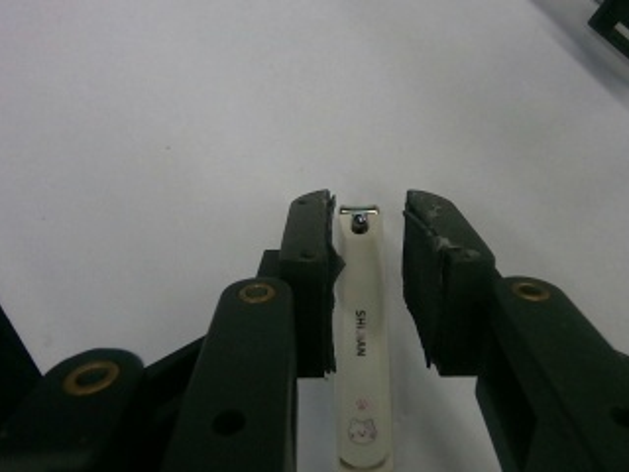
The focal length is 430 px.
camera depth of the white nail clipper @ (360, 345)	3.7 inches
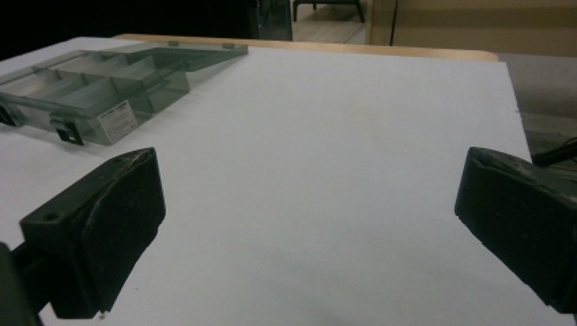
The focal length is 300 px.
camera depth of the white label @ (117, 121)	11.2 inches
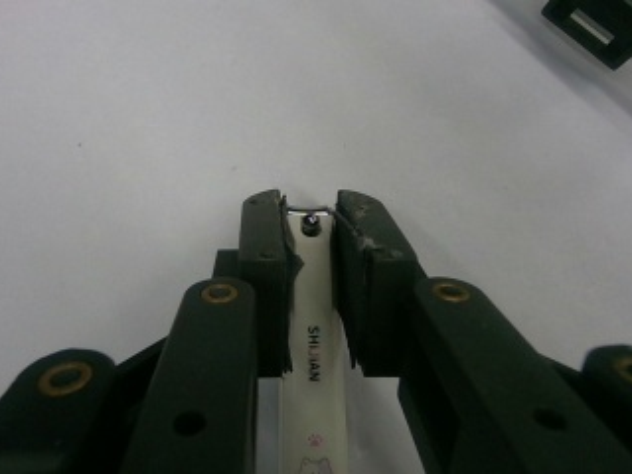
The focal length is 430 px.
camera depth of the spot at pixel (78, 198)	4.4 inches
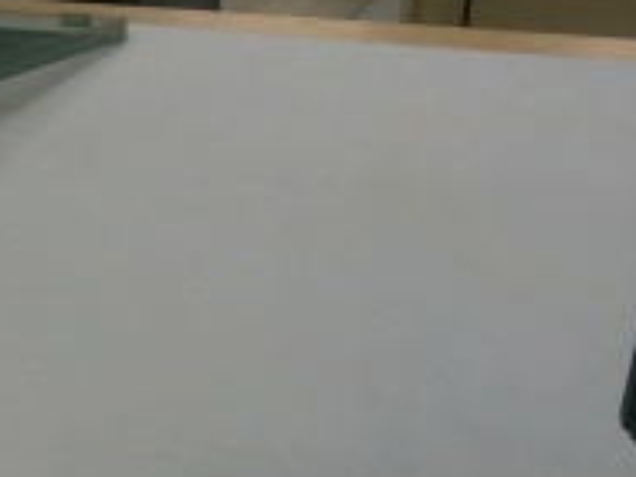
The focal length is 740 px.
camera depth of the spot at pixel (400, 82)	15.2 inches
